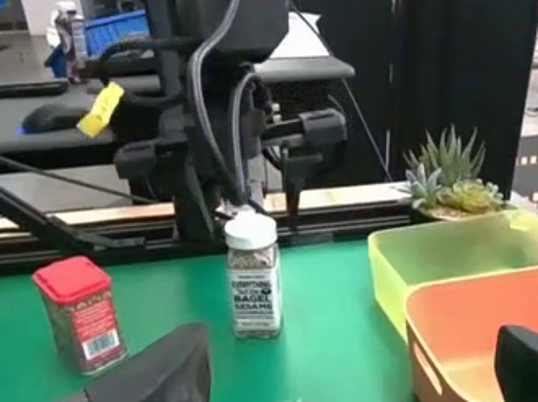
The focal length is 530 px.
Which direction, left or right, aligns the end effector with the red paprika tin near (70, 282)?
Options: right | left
left
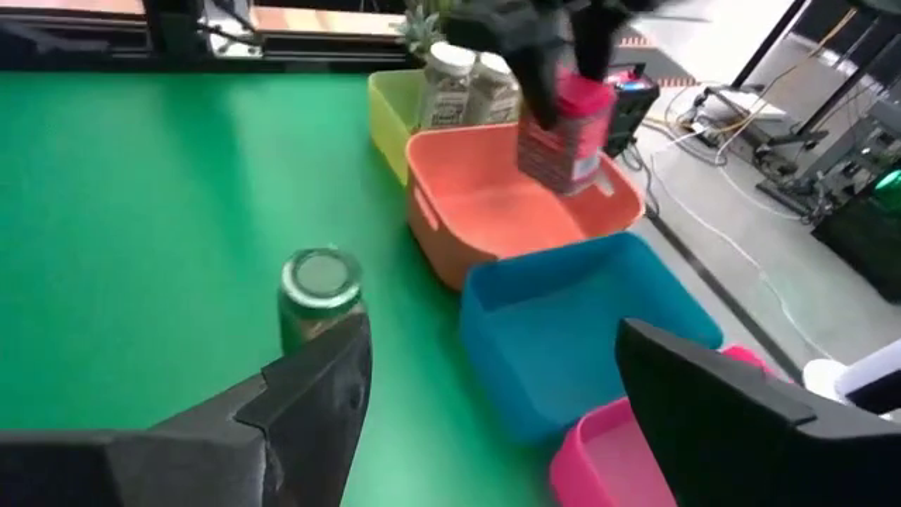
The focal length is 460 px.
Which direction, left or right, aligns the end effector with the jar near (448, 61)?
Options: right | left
left
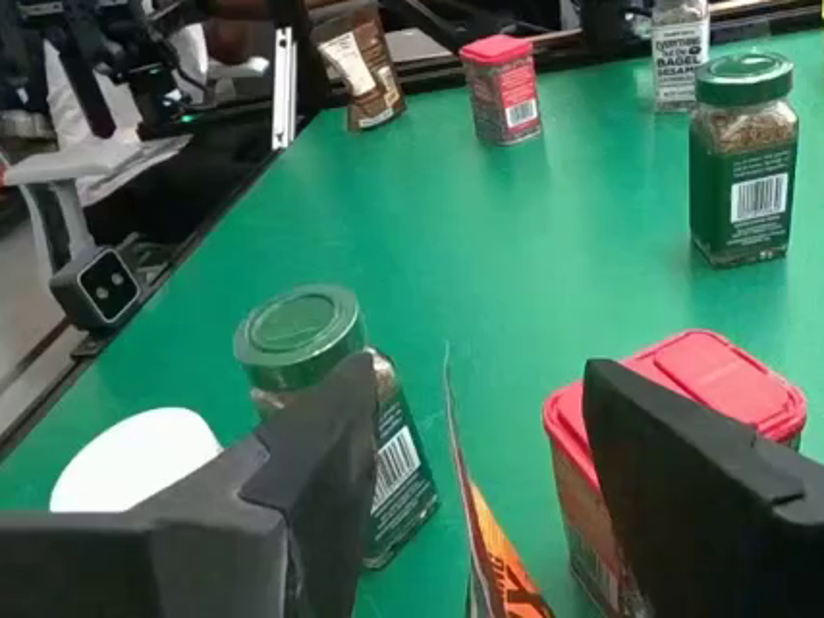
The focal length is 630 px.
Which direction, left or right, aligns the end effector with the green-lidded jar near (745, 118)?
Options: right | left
right
